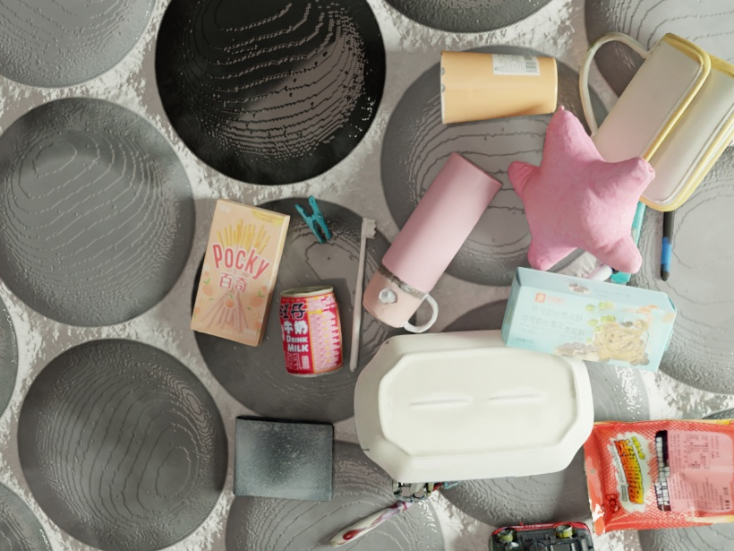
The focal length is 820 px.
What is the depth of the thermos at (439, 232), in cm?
90.5
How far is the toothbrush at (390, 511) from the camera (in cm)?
96.4
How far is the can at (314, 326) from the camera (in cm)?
93.0
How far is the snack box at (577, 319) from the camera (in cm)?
88.2
